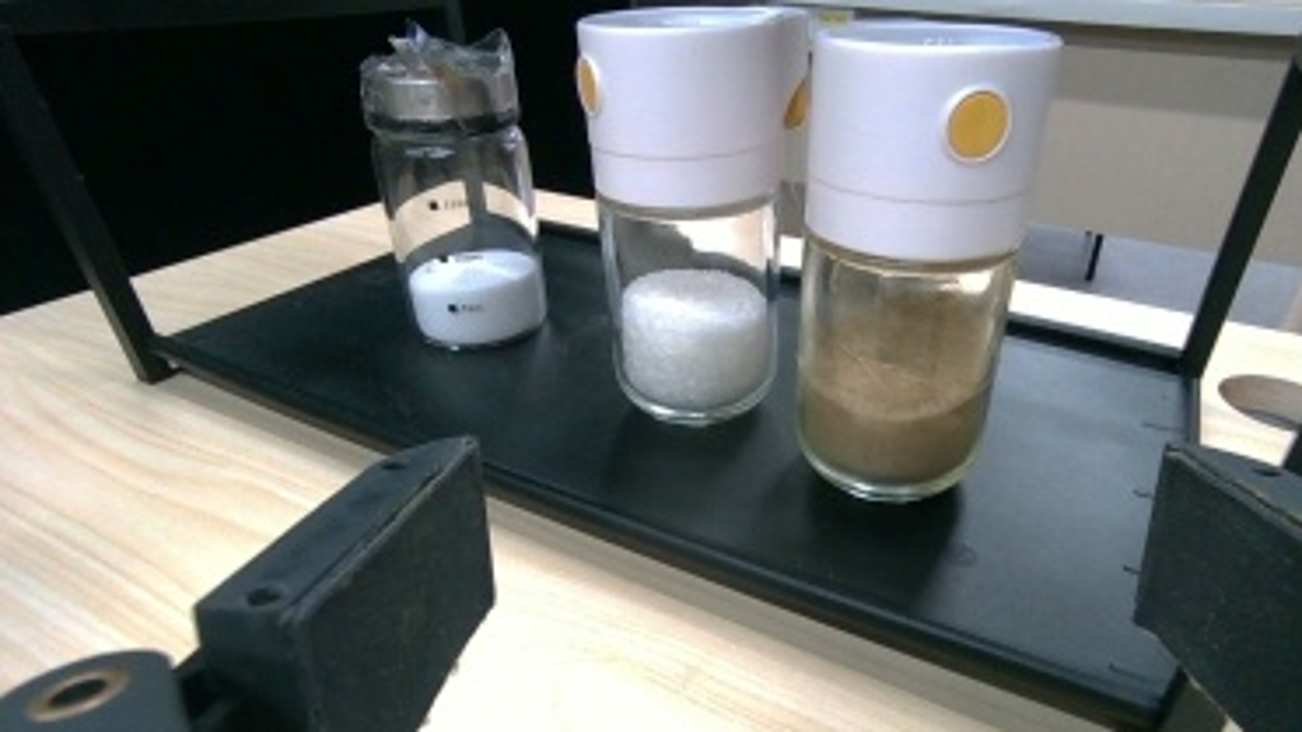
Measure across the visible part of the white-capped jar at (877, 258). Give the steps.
Real size ≈ 5.4 cm
Opposite edges: (805, 254), (1011, 267)
Size in pixels = √((1011 − 805)² + (267 − 254)²) = 206 px
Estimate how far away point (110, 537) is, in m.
0.234
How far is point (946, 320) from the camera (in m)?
0.199
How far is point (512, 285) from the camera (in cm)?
31.5
